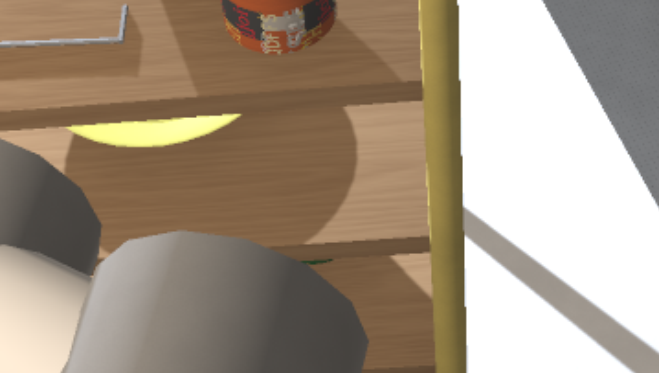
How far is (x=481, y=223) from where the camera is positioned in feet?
4.624

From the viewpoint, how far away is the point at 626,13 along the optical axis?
2.495 m

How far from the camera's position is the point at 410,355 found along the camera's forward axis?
3.804ft

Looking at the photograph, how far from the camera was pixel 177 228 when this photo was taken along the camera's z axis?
1.070 meters

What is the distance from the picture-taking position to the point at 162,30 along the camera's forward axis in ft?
3.255

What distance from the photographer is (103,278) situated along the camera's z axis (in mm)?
663

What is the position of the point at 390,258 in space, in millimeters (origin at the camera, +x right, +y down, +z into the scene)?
(40, 47, 1210)

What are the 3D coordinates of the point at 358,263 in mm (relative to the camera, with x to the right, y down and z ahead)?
(19, 51, 1209)

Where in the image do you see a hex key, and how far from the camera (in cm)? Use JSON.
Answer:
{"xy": [68, 41], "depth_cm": 98.8}

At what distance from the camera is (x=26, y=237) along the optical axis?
73.5cm

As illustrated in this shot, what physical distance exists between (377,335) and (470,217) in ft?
0.867

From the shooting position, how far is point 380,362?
3.797 feet
